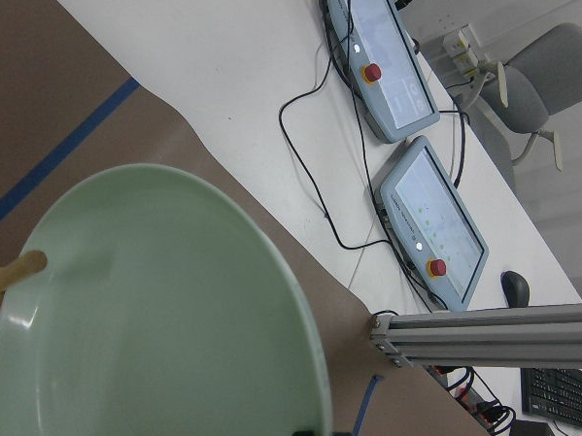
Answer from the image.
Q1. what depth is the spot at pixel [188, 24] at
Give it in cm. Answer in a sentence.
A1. The z-distance from the camera to the spot at pixel [188, 24] is 58.0 centimeters.

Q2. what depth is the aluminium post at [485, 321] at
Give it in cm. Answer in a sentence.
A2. The z-distance from the camera to the aluminium post at [485, 321] is 43.5 centimeters.

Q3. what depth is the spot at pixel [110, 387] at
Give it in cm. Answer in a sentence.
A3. The z-distance from the camera to the spot at pixel [110, 387] is 22.4 centimeters.

